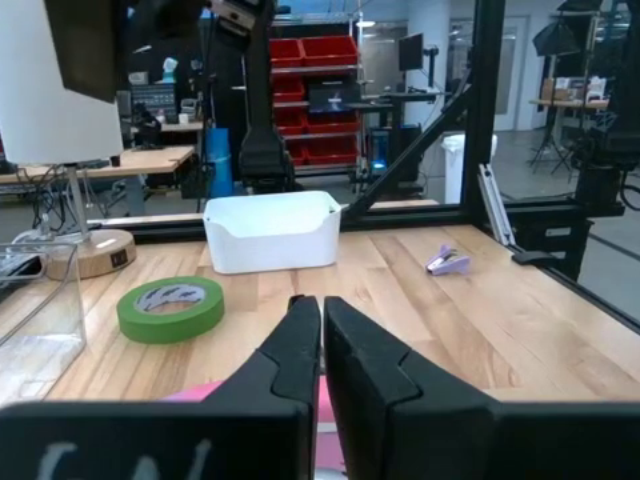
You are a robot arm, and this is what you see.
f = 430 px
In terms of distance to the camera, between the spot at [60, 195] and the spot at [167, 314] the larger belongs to the spot at [60, 195].
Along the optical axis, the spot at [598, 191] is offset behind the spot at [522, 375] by 43.4 cm.
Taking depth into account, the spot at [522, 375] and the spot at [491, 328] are 7.9 cm apart.
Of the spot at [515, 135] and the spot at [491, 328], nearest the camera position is the spot at [491, 328].
